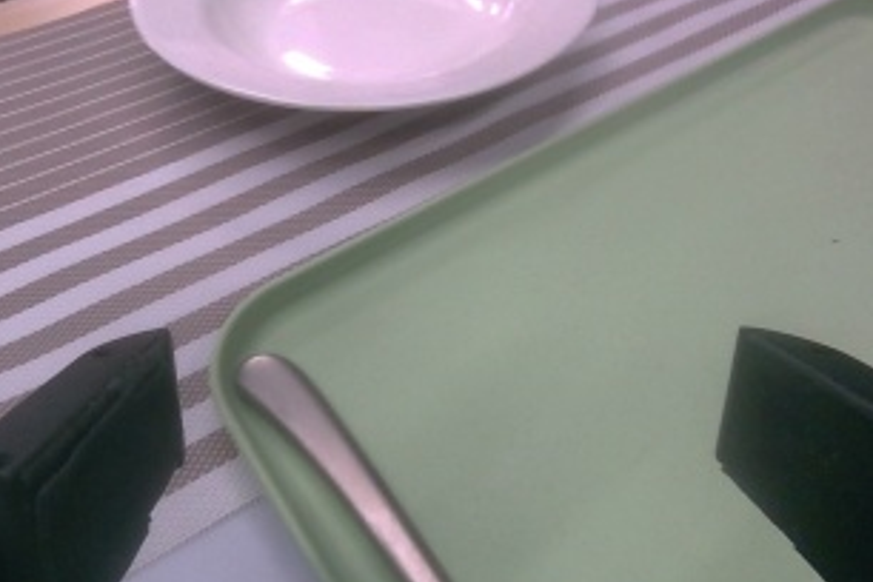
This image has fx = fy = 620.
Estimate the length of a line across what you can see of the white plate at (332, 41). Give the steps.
Real span ≈ 16.9 cm
Opposite edges: (149, 42), (566, 42)
Span in pixels = 566 - 149 = 417 px
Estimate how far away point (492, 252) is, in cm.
22.1
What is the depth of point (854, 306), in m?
0.208
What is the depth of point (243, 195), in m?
0.244
